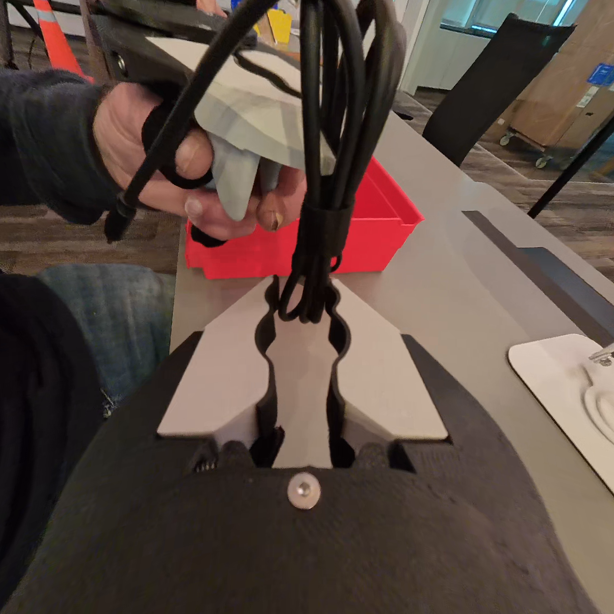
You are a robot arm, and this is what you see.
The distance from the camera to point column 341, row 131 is 86 millimeters.
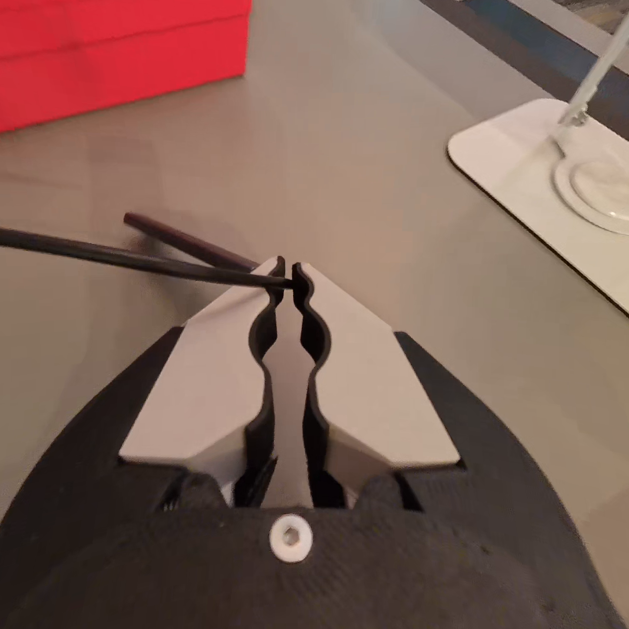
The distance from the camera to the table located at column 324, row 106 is 312 millimeters.
